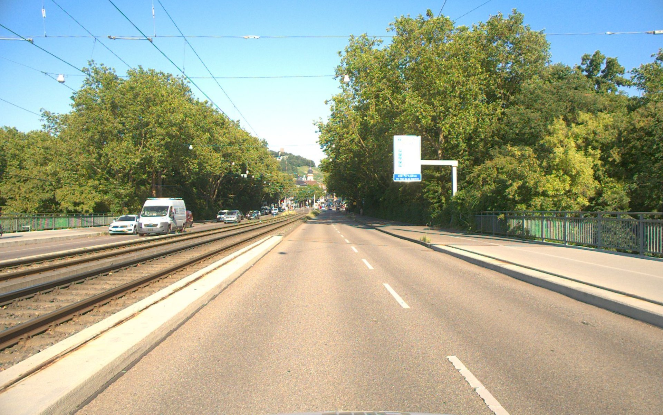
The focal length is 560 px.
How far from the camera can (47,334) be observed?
6498 millimetres

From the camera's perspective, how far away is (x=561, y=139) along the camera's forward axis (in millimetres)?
29274

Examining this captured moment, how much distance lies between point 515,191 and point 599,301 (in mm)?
17942

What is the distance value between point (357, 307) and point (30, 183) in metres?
56.1

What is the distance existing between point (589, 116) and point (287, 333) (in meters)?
28.5

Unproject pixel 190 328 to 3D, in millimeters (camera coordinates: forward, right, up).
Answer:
(7330, -1923, -1552)

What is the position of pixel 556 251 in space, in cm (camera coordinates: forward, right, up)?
(1784, 703, -145)

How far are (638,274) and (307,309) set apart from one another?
292 inches

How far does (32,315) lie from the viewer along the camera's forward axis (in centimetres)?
799

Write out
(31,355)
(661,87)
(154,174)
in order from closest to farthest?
(31,355), (661,87), (154,174)

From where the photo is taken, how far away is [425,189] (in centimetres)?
4476

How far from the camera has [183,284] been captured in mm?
10430

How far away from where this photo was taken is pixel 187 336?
6869mm

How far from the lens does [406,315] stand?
27.4 ft

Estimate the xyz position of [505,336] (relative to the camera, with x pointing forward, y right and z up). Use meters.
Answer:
(7.00, 2.12, -1.58)

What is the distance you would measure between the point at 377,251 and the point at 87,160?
4333 cm

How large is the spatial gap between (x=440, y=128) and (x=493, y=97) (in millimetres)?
4971

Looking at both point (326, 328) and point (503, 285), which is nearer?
point (326, 328)

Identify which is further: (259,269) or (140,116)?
(140,116)

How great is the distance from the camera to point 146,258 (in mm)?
17366

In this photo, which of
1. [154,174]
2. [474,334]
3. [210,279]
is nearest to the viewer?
[474,334]

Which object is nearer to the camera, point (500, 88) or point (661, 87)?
point (661, 87)

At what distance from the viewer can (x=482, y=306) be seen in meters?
9.07
